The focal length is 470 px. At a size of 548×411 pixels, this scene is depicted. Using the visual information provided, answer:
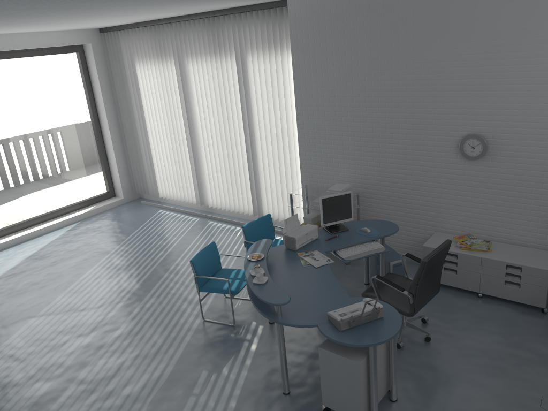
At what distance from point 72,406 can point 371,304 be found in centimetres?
266

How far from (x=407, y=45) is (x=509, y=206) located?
6.61 feet

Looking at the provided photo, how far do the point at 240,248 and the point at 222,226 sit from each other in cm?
98

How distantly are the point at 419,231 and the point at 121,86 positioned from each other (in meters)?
5.86

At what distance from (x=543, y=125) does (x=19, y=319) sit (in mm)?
5962

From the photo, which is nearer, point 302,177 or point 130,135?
point 302,177

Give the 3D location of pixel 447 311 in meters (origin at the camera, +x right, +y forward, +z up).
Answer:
(1.77, 4.83, -1.07)

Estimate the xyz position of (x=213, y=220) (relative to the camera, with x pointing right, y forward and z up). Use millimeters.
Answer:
(-1014, 7924, -246)

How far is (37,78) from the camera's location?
797cm

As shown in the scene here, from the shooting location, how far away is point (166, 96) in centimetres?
788

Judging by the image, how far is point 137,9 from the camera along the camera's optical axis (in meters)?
5.23

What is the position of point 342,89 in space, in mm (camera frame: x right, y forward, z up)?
(830, 5725, 1404)

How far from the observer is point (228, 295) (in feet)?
18.2

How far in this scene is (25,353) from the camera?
4.82m

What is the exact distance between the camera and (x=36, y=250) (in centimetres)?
741

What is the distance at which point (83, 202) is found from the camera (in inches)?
348

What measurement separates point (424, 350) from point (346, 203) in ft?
5.37

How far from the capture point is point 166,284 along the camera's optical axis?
5.93m

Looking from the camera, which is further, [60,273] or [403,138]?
[60,273]

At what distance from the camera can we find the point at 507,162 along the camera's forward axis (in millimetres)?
4838

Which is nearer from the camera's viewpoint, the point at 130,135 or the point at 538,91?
the point at 538,91

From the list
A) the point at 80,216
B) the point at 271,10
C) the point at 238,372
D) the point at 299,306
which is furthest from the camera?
the point at 80,216

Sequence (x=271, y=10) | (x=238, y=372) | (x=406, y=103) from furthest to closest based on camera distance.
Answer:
(x=271, y=10)
(x=406, y=103)
(x=238, y=372)
